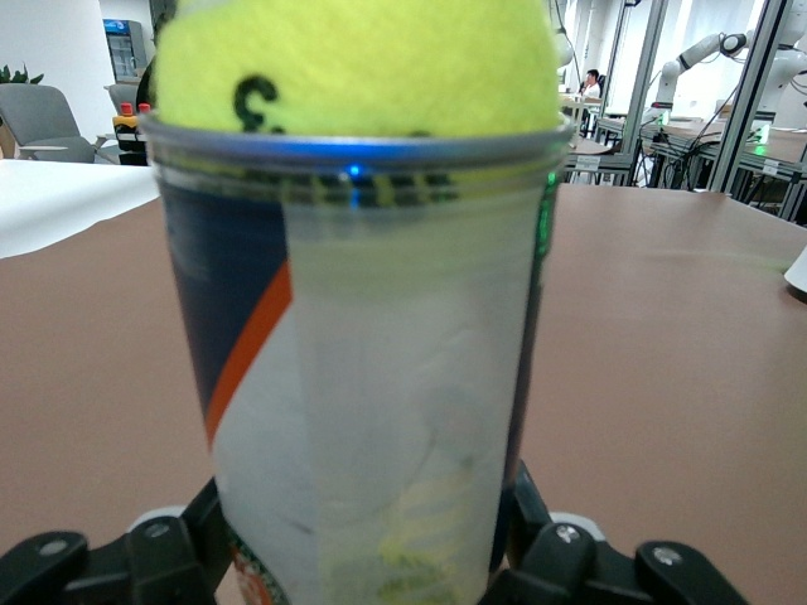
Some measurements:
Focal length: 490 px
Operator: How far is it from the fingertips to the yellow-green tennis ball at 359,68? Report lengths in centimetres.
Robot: ~13.8 centimetres
